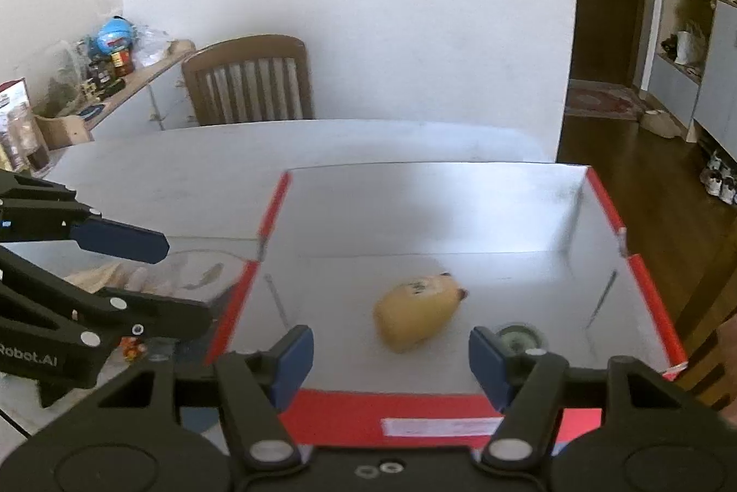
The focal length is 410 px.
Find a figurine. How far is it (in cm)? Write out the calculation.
Location: (418, 317)
Edge pixels: (377, 331), (462, 287)
Apparent size = √((462 − 377)² + (331 − 287)²) = 96 px
Actual size ≈ 7.7 cm
Distance = focal length × actual size / apparent size = 410 × 7.7 / 96 = 32.9 cm
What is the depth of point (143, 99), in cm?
95.9
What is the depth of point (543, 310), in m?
0.346
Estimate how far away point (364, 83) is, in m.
1.263
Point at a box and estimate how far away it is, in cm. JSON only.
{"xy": [434, 420], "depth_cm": 20.9}
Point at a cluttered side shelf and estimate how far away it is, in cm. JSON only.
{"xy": [102, 80], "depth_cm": 97.0}
